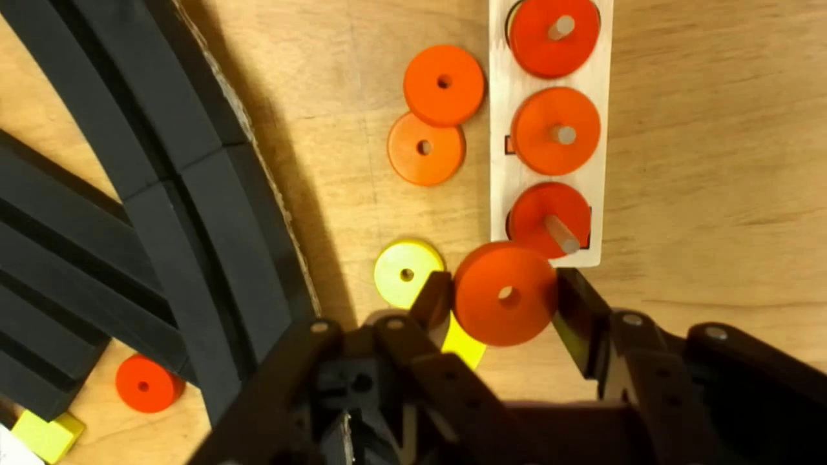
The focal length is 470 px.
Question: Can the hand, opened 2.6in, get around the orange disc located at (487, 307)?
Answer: yes

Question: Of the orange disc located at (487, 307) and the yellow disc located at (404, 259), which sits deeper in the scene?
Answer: yellow disc

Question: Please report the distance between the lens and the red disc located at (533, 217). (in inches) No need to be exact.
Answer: 9

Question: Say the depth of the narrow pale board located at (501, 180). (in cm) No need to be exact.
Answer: 23

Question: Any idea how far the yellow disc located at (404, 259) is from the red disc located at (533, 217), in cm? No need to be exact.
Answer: 7

